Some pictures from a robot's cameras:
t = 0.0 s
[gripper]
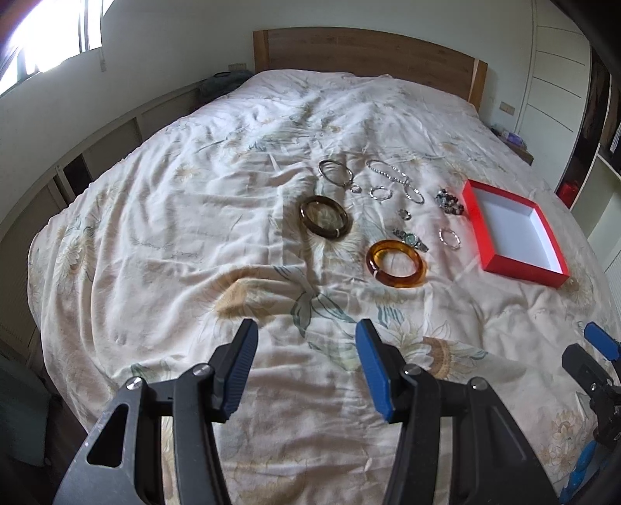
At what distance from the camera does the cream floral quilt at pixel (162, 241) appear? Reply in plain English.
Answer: Roughly 29.6 centimeters from the viewpoint.
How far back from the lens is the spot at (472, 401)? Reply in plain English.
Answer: About 5.4 centimeters.
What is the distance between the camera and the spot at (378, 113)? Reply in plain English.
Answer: About 74.7 centimeters.
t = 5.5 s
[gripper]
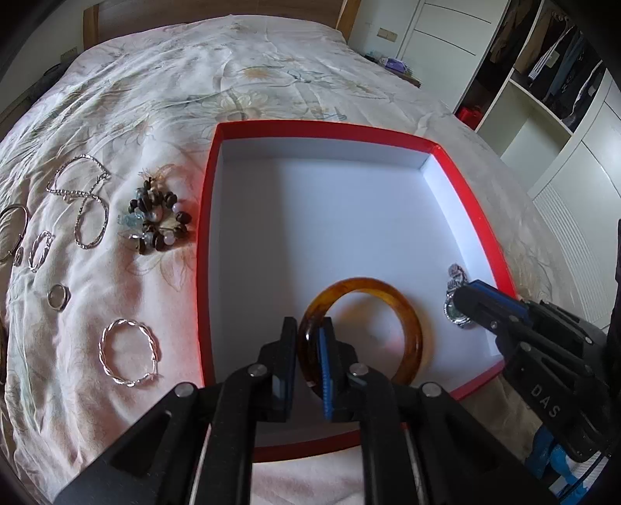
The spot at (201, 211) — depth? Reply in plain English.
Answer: 11.2 centimeters, roughly.
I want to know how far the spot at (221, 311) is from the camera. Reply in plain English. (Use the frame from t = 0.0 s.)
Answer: The camera is 20.1 centimeters from the spot at (221, 311).
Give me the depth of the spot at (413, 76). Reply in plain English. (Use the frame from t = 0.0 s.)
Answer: I'd estimate 126.4 centimeters.
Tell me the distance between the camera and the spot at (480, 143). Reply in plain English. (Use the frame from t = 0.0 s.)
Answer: 68.3 centimeters, roughly.
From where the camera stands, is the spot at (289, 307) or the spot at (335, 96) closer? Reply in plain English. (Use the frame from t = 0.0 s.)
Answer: The spot at (289, 307) is nearer.
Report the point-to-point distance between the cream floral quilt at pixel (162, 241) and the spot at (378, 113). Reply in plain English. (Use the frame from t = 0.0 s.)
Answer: Straight line: 84.4 centimeters.
